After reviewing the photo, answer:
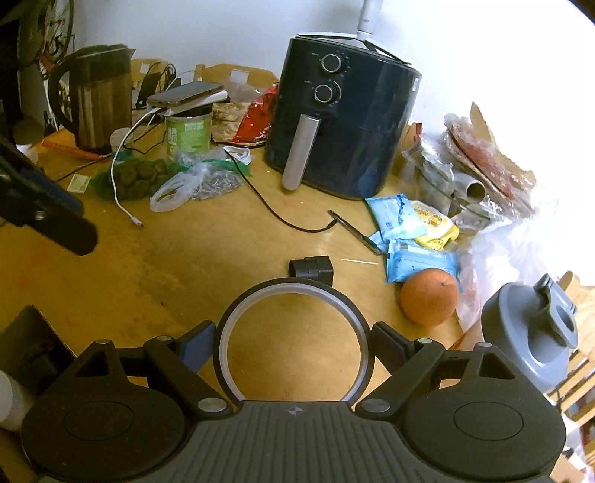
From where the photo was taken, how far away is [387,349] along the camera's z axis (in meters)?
0.119

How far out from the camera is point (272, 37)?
1.695 ft

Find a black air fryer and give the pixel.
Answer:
(342,123)

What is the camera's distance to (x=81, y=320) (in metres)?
0.202

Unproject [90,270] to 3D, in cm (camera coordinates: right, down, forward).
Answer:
(-23.4, 0.3, 24.2)

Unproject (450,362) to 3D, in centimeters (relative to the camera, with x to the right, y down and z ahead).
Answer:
(5.0, 3.2, 8.0)

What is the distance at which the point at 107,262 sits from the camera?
0.257 meters

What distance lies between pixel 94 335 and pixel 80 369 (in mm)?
188

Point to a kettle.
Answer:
(96, 97)

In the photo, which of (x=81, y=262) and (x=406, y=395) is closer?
(x=406, y=395)

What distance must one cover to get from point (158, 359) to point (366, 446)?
65mm

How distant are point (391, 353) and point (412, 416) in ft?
0.224

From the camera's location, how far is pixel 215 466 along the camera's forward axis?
3.8 centimetres

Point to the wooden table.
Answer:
(167,268)

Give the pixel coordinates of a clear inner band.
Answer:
(273, 290)

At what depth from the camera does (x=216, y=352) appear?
12.6cm

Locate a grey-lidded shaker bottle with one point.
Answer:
(528,327)

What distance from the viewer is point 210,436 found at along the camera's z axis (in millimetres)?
45

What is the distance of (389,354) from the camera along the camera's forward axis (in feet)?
0.385

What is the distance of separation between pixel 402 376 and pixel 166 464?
0.207 ft

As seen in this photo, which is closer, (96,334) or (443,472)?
(443,472)

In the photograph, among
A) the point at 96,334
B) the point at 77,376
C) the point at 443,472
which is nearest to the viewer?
the point at 443,472

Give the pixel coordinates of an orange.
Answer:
[428, 297]
